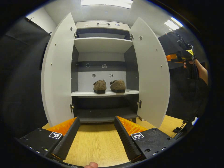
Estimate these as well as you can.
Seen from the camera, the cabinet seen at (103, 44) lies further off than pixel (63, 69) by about 229 mm.
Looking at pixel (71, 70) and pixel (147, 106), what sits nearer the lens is pixel (147, 106).
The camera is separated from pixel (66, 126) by 87 mm.
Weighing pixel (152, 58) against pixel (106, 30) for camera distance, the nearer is pixel (152, 58).
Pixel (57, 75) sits 249 mm from the camera.
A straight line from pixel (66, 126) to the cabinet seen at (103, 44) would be 636 mm long.
